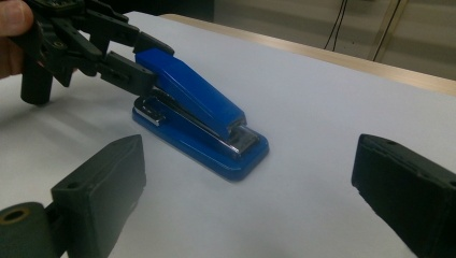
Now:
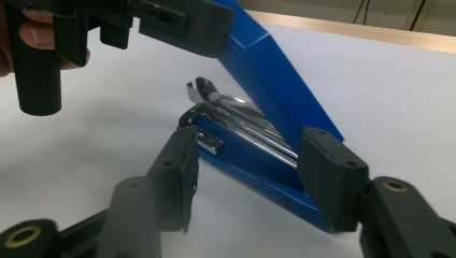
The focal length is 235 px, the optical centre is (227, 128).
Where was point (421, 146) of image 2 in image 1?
[317, 133]
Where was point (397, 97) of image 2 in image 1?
[313, 99]
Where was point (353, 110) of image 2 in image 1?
[277, 106]
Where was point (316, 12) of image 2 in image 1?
[293, 35]
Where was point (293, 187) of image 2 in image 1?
[210, 150]
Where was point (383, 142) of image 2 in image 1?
[291, 128]
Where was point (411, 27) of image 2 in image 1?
[374, 57]
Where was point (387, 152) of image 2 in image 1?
[292, 135]
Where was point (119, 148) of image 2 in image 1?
[83, 122]
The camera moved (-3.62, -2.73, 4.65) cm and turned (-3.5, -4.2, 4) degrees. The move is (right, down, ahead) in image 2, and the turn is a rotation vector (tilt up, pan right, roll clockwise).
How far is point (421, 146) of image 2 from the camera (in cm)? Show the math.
Match in image 1: (317, 133)
Lens distortion: small
With the camera's turn undone = (317, 133) rotated by (3.5, 4.2, -4) degrees = (337, 111)
Shift in x = 337 - 421 = -84 px
Pixels from centre = 337 - 227 = 110 px
Depth = (focal length * move right - pixels from centre * move ahead) / shift = (235 * (-3.62) - 110 * 4.65) / (-84) = (-850.7 - 511.5) / (-84) = -1362.2 / (-84) = 16.2 cm
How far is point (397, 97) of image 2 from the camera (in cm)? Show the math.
Match in image 1: (313, 99)
Lens distortion: small
With the camera's turn undone = (313, 99) rotated by (3.5, 4.2, -4) degrees = (331, 76)
Shift in x = 331 - 397 = -66 px
Pixels from centre = 331 - 227 = 104 px
Depth = (focal length * move right - pixels from centre * move ahead) / shift = (235 * (-3.62) - 104 * 4.65) / (-66) = (-850.7 - 483.6) / (-66) = -1334.3 / (-66) = 20.2 cm
